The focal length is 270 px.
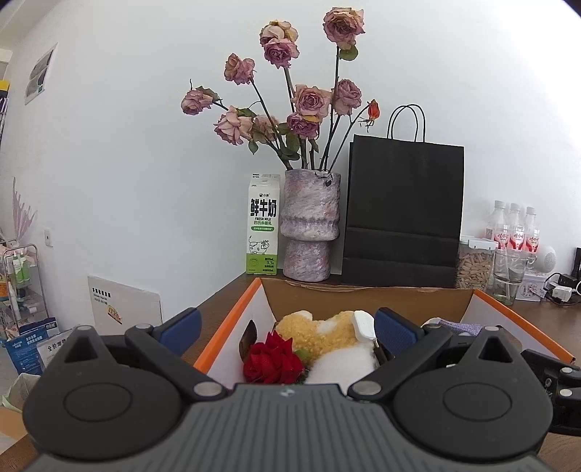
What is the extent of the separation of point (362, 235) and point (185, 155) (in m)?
0.547

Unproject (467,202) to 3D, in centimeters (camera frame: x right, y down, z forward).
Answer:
(45.8, -10.5, 58.1)

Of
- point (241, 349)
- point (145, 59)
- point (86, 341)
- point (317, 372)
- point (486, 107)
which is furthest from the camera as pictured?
point (145, 59)

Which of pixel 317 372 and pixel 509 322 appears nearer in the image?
pixel 317 372

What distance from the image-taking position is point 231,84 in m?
0.666

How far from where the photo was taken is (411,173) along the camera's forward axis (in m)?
0.517

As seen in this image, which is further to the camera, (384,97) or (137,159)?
(137,159)

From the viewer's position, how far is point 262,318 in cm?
32.0

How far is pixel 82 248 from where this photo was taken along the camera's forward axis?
90.0 centimetres

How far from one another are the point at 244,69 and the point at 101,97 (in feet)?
2.505

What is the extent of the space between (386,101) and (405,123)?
0.076 meters

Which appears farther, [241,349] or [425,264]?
[425,264]

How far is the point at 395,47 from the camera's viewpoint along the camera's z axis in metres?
0.551

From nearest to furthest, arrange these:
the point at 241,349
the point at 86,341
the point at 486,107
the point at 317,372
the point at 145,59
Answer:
the point at 86,341 < the point at 317,372 < the point at 241,349 < the point at 486,107 < the point at 145,59

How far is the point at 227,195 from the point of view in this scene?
2.366 ft

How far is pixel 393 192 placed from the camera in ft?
1.739

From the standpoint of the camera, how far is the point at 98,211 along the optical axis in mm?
846

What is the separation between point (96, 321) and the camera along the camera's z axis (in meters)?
0.946

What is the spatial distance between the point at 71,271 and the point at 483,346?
4.513 ft

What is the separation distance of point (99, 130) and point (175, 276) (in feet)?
2.165

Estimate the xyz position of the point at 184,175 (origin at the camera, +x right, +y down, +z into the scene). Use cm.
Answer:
(-30.6, -19.9, 74.1)

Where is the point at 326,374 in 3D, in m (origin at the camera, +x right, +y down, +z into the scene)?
(0.029, 0.101, 0.190)

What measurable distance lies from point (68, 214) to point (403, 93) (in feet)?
4.353
